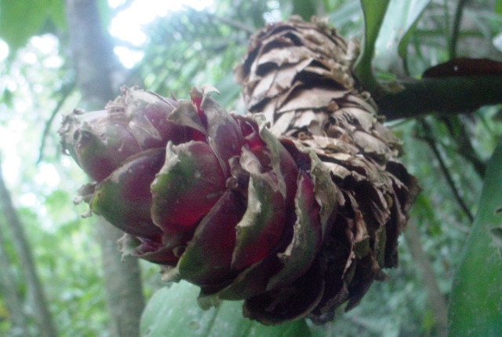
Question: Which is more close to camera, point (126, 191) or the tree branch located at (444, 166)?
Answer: point (126, 191)

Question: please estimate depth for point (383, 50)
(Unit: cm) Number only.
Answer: 56.9

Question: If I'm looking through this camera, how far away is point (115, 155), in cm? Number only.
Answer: 33.4

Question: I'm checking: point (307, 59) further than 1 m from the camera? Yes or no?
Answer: no

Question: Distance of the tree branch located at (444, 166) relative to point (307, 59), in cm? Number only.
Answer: 31.6

